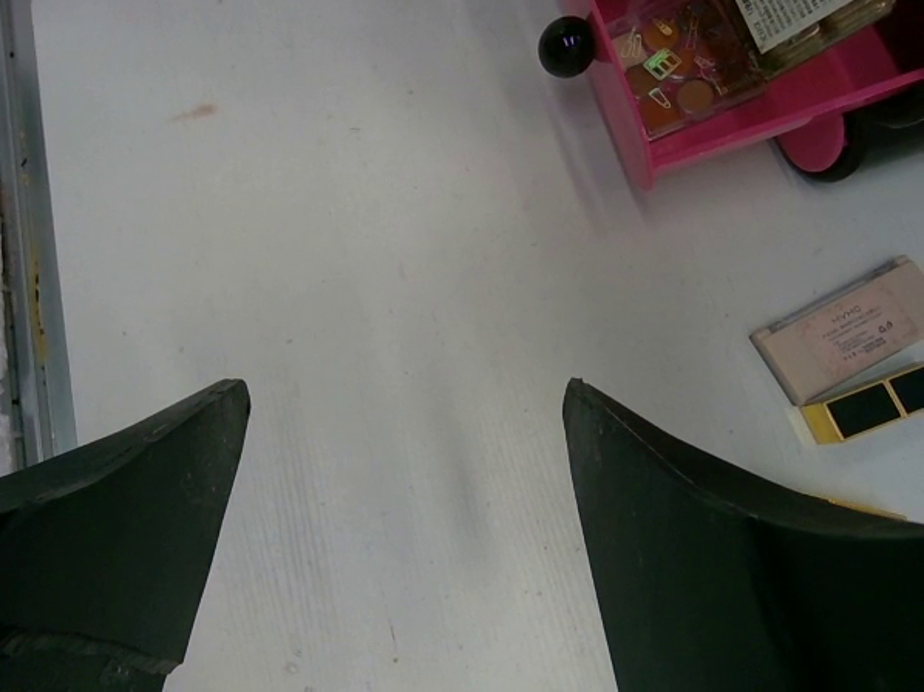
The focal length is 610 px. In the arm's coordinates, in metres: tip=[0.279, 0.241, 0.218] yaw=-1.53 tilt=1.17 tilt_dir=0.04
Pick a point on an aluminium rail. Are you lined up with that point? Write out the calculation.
Aluminium rail: at (3, 183)
Where the gripper would land if lowered vertically: (423, 460)
Gap right in the picture ≈ -0.280 m
Gap up in the picture ≈ 0.180 m
Picture right, in the arm's axes = (cos(yaw), sin(yaw)) = (cos(-1.53), sin(-1.53)) = (0.041, -0.999)
Picture up, in the arm's axes = (-sin(yaw), cos(yaw)) = (0.999, 0.041)
Move = gap right × picture right + gap up × picture up = -0.280 × (0.041, -0.999) + 0.180 × (0.999, 0.041) = (0.168, 0.287) m
Goal = tip + move = (0.279, 0.241) + (0.168, 0.287) = (0.447, 0.528) m
Distance to move = √(0.168² + 0.287²) = 0.333 m
Lined up (within 0.02 m)? 0.333 ≥ 0.02, so no
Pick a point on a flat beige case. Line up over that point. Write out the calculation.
Flat beige case: at (844, 329)
Where the gripper would land if lowered vertically: (423, 460)
Gap right in the picture ≈ 0.237 m
Gap up in the picture ≈ 0.071 m
Picture right, in the arm's axes = (cos(yaw), sin(yaw)) = (cos(-1.53), sin(-1.53)) = (0.041, -0.999)
Picture up, in the arm's axes = (-sin(yaw), cos(yaw)) = (0.999, 0.041)
Move = gap right × picture right + gap up × picture up = 0.237 × (0.041, -0.999) + 0.071 × (0.999, 0.041) = (0.081, -0.234) m
Goal = tip + move = (0.279, 0.241) + (0.081, -0.234) = (0.360, 0.007) m
Distance to move = √(0.081² + (-0.234)²) = 0.248 m
Already lined up (within 0.02 m)? 0.248 ≥ 0.02, so no
